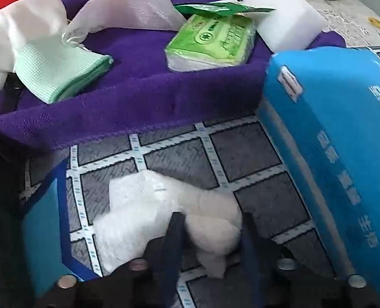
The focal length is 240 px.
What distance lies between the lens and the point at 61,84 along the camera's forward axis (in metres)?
0.142

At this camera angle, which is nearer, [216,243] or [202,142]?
[216,243]

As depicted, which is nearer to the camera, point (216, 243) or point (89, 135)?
point (216, 243)

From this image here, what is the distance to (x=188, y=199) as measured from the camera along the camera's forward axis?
0.122 meters

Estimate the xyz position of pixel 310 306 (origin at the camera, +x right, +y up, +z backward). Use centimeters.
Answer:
(3.4, -4.4, -5.1)

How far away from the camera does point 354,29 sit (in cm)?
23.3

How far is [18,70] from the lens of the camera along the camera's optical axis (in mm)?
135

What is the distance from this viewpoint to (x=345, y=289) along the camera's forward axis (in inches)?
2.19

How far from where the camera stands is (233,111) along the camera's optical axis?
0.501 ft

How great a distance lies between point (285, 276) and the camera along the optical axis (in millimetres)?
67

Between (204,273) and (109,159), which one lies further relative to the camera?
(109,159)

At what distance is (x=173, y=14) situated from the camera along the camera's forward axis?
0.549 ft

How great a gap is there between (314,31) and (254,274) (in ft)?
0.588

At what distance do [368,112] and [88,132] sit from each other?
0.157m

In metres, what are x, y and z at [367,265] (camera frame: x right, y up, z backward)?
(0.076, -0.049, -0.073)

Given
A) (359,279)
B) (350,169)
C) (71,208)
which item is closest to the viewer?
(359,279)

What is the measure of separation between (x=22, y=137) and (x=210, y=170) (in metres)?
0.122

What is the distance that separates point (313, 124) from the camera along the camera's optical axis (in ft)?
0.317

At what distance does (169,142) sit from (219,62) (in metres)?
0.063

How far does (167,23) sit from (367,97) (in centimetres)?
16.7

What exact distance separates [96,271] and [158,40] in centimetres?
19.0

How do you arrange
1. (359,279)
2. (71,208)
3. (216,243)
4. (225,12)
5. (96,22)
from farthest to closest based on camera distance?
(96,22) → (225,12) → (71,208) → (216,243) → (359,279)

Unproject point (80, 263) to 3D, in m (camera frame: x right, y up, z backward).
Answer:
(-0.063, -0.061, -0.115)
